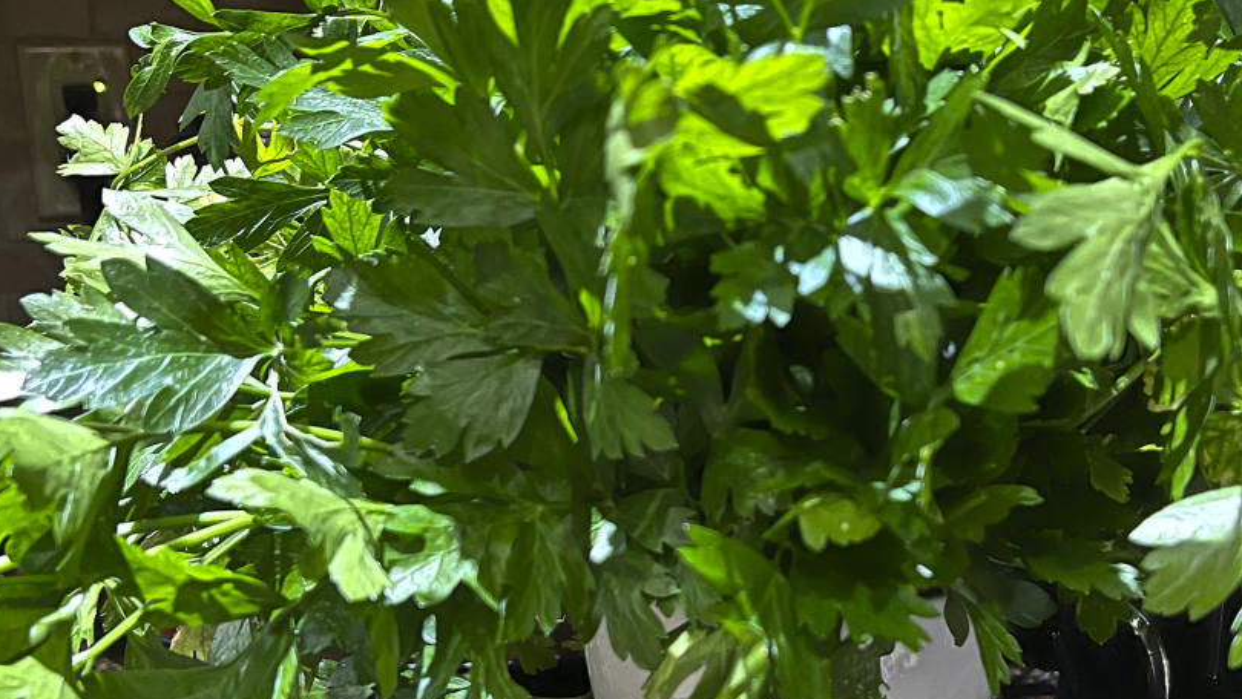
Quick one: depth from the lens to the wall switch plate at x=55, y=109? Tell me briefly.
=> Its depth is about 5 feet.
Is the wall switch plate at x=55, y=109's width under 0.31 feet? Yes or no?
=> Yes
